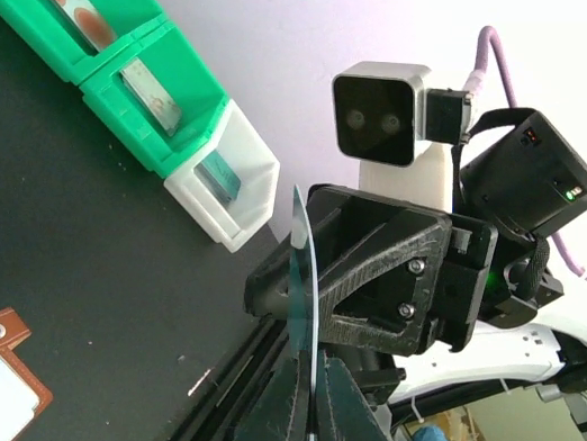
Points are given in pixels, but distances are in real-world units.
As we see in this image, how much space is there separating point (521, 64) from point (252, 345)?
0.555 meters

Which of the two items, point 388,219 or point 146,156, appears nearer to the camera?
point 388,219

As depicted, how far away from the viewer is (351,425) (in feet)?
0.202

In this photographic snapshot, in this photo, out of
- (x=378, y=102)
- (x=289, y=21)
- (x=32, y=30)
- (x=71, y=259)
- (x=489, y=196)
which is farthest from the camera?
(x=289, y=21)

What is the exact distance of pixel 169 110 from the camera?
1.945 feet

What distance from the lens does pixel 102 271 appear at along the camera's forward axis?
38.5 centimetres

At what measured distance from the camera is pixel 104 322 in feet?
1.187

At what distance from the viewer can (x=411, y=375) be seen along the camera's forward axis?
16.99 inches

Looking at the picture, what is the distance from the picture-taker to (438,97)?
0.611 feet

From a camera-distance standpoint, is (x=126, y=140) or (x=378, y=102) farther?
(x=126, y=140)

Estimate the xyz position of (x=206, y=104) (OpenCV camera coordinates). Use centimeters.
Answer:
(-11.9, -15.9, 61.0)

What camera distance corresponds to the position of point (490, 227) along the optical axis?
0.198m

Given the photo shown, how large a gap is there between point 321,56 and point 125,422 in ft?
1.916

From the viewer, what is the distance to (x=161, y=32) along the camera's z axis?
1.692 feet

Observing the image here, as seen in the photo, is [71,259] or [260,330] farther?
[260,330]

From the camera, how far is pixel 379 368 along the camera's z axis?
16.79 inches

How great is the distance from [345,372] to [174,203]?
471 millimetres

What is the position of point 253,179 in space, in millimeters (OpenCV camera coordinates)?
(-58, -60, 654)

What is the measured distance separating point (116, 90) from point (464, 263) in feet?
1.258

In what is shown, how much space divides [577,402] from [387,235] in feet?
1.598

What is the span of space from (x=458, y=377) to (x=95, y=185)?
0.409 metres

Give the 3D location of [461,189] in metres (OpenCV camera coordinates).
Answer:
(0.101, -0.019, 0.263)

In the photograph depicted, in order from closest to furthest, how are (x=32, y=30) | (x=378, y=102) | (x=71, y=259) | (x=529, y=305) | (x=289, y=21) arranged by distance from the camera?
(x=378, y=102) < (x=529, y=305) < (x=71, y=259) < (x=32, y=30) < (x=289, y=21)
